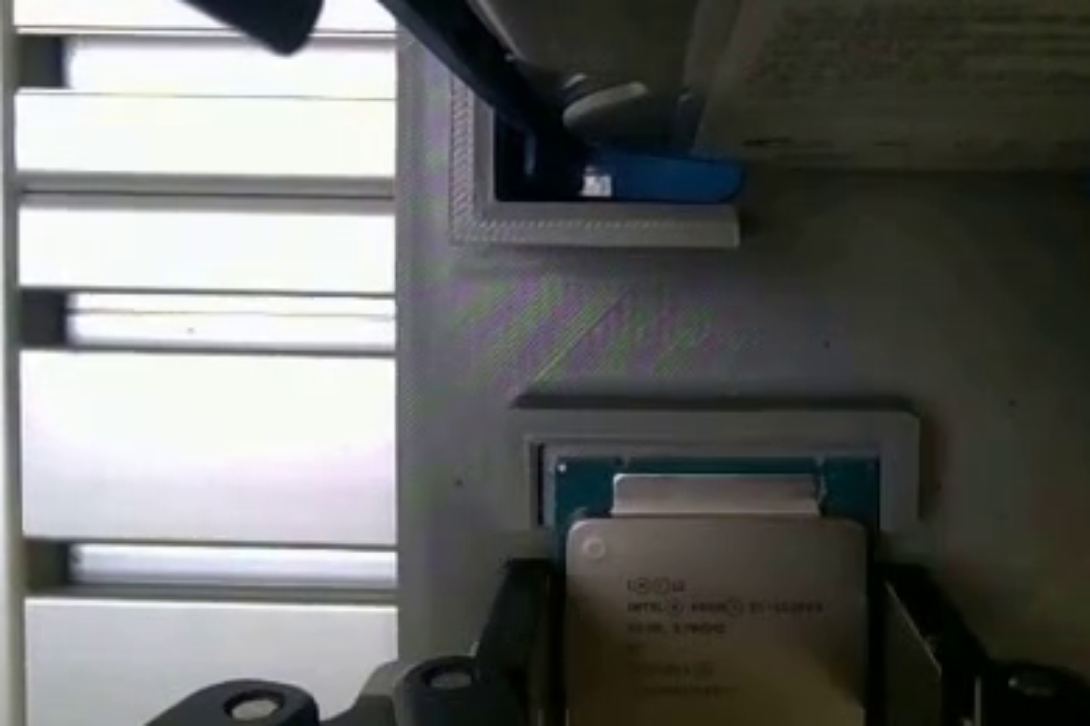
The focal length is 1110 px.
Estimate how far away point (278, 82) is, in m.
0.167
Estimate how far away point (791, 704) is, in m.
0.144
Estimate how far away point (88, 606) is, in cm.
17.3
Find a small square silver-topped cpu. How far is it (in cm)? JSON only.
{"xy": [718, 632], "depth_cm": 14.5}
